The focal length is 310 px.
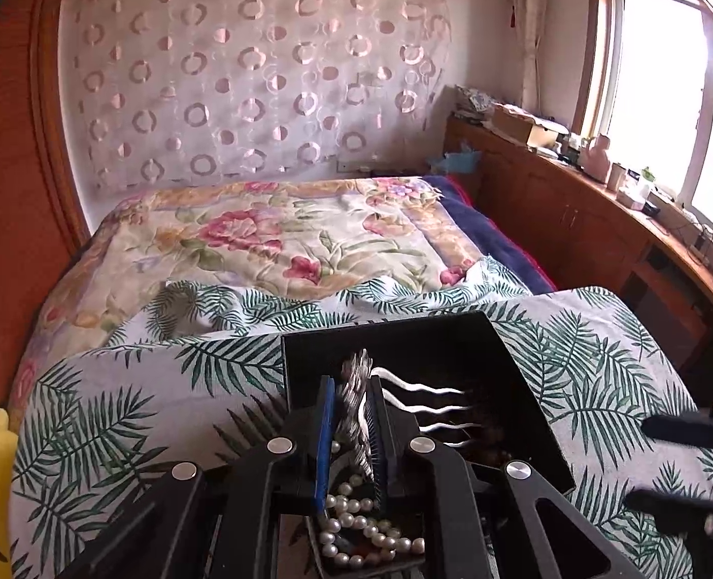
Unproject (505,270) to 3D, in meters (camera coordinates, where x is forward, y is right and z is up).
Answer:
(0.836, 0.434, 0.060)

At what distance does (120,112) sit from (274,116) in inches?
37.79

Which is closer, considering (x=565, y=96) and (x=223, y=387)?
(x=223, y=387)

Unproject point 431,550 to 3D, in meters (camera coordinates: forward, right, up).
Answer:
(0.046, 0.016, -0.054)

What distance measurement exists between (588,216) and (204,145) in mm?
2027

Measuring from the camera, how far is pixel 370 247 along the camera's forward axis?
0.88 meters

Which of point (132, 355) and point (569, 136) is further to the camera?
point (569, 136)

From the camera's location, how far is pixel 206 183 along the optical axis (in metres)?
1.70

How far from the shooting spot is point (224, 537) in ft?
0.14

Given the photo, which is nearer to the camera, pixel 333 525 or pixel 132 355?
pixel 333 525

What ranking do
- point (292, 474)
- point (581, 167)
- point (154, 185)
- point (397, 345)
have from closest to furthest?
1. point (292, 474)
2. point (397, 345)
3. point (581, 167)
4. point (154, 185)

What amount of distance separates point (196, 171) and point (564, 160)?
210.0 centimetres

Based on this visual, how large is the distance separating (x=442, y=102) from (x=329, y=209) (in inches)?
54.53

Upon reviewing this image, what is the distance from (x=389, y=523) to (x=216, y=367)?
6.31 inches

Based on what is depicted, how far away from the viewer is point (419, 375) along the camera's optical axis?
19.4 centimetres

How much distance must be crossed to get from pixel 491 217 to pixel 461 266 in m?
1.05

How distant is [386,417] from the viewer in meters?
0.09

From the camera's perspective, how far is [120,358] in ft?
0.66

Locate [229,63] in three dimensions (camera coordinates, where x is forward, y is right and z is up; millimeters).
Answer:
(1288, -687, 1266)

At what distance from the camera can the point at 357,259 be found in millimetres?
825

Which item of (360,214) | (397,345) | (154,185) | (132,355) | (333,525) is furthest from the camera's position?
(154,185)

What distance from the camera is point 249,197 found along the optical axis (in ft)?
3.57

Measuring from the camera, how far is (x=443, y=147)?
1.98m
